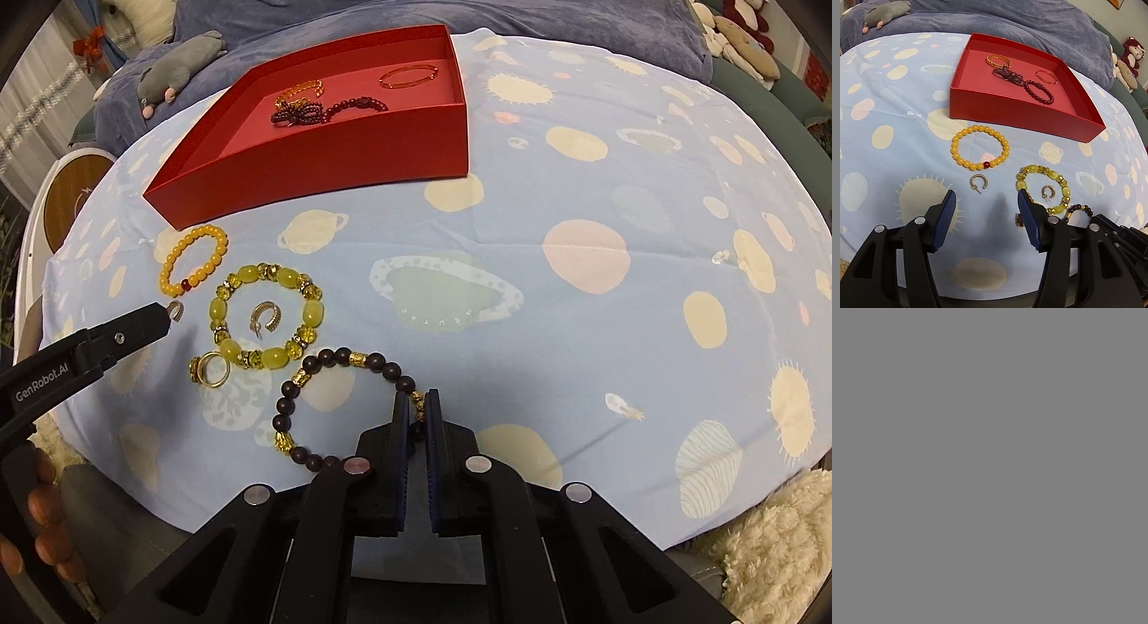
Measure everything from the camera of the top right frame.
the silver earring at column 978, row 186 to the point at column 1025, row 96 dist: 0.179 m.
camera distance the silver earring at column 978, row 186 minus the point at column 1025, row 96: -0.092 m.
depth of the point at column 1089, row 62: 0.800 m.
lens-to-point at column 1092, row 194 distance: 0.181 m.
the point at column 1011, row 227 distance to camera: 0.136 m.
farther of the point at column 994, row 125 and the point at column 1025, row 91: The point at column 1025, row 91.
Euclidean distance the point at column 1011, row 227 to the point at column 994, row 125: 0.125 m.
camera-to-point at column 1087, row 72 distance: 0.806 m.
